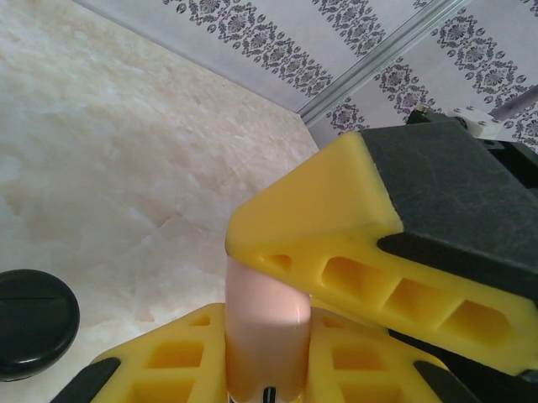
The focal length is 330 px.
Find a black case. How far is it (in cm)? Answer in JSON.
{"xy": [34, 323], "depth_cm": 14.8}
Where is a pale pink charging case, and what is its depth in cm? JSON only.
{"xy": [267, 327], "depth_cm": 7.0}
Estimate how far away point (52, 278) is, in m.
0.17
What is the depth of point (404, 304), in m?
0.07
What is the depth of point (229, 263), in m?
0.08
